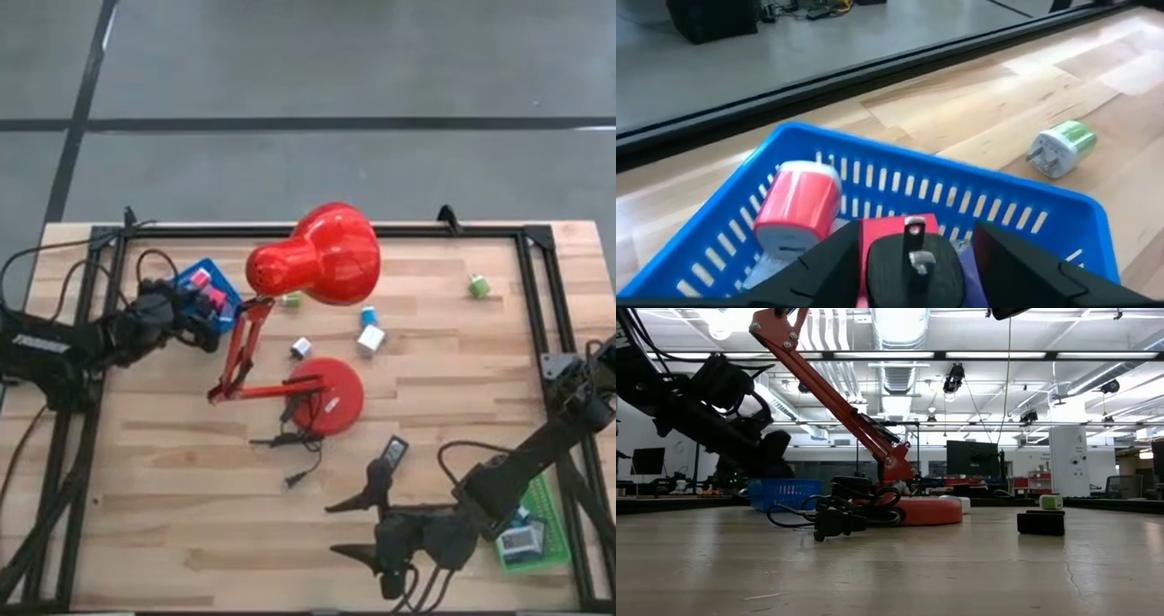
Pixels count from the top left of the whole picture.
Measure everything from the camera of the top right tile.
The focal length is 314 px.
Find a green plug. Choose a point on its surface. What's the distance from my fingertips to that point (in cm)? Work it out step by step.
Where the fingertips would meet: pixel (921, 231), depth ≈ 11.0 cm
Green plug: pixel (1061, 146), depth ≈ 20.8 cm
Forward = object depth - fingertip depth = 20.8 - 11.0 = 9.8 cm
Right of the fingertips ≈ 10.2 cm
Down from the fingertips ≈ -3.9 cm
Straight-line distance = √(forward² + right² + down²) = √(9.8² + 10.2² + (-3.9)²) = 14.7 cm
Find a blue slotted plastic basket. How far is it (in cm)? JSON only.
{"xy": [1034, 197], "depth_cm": 13.9}
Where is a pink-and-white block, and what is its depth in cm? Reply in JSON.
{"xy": [795, 209], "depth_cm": 12.4}
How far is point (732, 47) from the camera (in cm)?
217.6
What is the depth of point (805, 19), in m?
2.57
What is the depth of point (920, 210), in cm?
16.0
